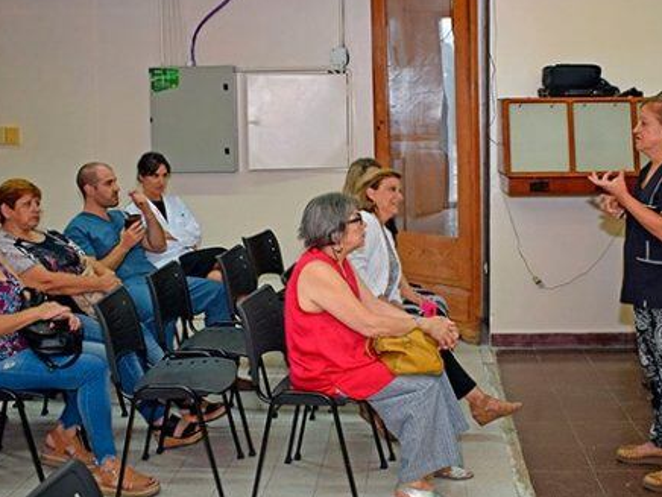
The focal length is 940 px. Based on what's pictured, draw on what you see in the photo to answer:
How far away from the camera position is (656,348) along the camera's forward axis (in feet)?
11.7

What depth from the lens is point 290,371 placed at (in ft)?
11.7

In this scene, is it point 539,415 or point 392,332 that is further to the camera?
point 539,415

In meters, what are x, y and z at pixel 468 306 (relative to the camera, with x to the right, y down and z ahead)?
(0.89, 0.37, 6.05)

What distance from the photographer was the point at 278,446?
13.8 ft

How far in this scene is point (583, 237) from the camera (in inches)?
232

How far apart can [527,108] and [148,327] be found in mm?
2569

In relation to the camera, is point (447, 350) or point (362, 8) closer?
point (447, 350)

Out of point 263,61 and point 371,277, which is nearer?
point 371,277

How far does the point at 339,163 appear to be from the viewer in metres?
6.81

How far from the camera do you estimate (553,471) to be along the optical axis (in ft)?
12.5

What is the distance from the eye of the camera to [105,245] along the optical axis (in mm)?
4896

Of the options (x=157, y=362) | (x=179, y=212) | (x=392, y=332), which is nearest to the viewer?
(x=392, y=332)

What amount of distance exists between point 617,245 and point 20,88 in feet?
14.5

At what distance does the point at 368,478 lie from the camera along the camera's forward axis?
3.81 m

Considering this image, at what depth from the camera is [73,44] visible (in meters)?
6.97

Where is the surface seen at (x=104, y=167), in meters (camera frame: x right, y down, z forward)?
(-1.16, -0.41, 4.88)

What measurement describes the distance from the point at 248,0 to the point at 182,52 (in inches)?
23.7

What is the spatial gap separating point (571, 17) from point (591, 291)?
170 centimetres

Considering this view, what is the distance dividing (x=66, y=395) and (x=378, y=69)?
141 inches

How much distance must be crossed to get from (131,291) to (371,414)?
1.56m

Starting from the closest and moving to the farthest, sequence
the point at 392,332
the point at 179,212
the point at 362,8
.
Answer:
the point at 392,332 → the point at 179,212 → the point at 362,8

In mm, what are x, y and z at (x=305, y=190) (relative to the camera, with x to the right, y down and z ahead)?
(-181, -422, 6916)
